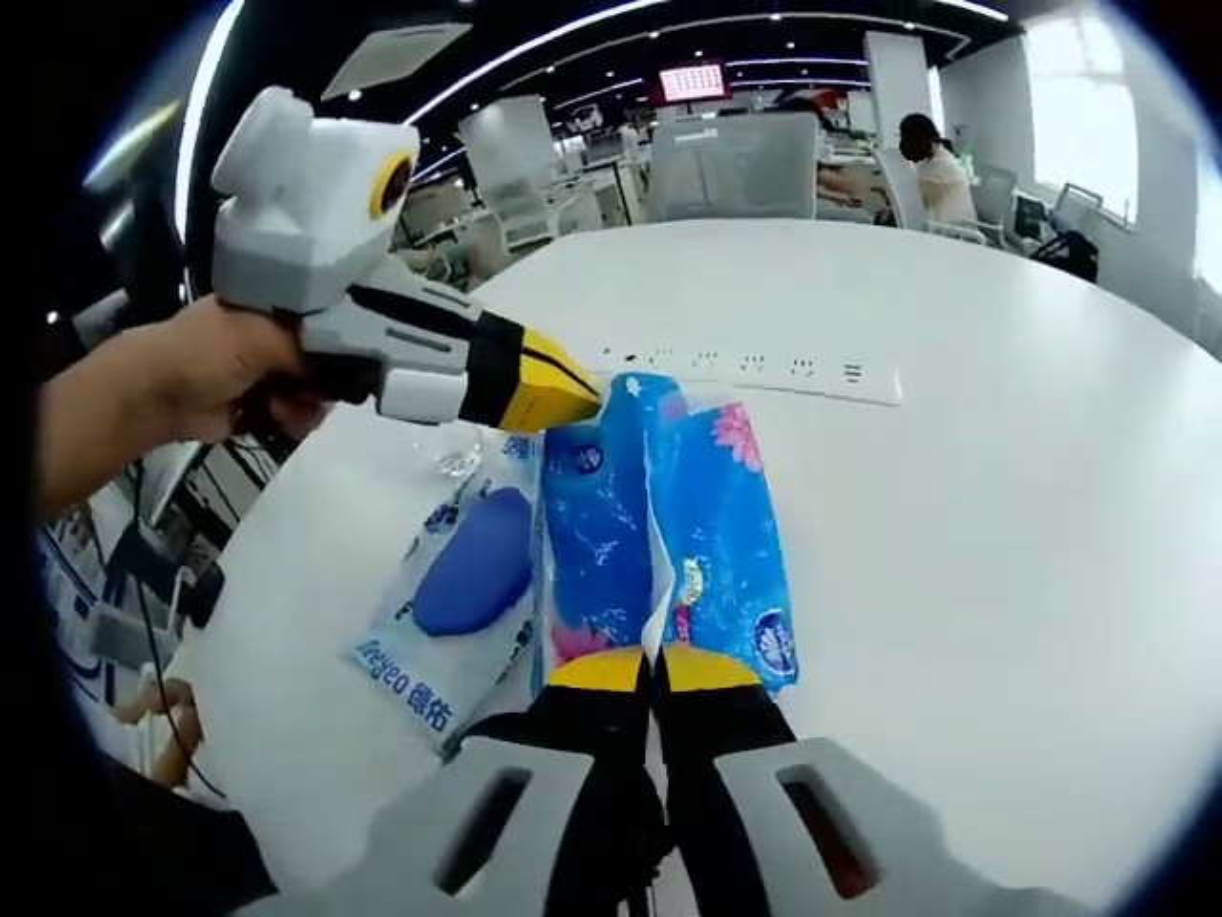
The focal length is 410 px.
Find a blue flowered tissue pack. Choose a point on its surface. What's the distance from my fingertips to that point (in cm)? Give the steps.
Where the fingertips would meet: at (680, 628), depth ≈ 12.8 cm
Blue flowered tissue pack: at (707, 572), depth ≈ 14.3 cm
Forward = object depth − fingertip depth = 14.3 − 12.8 = 1.5 cm
Right of the fingertips ≈ 1.1 cm
Down from the fingertips ≈ -1.6 cm
Straight-line distance = √(forward² + right² + down²) = √(1.5² + 1.1² + (-1.6)²) = 2.5 cm
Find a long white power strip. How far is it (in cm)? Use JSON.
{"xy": [854, 381], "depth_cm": 29.9}
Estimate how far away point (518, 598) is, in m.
0.22
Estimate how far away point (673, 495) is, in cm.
15.5
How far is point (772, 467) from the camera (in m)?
0.26
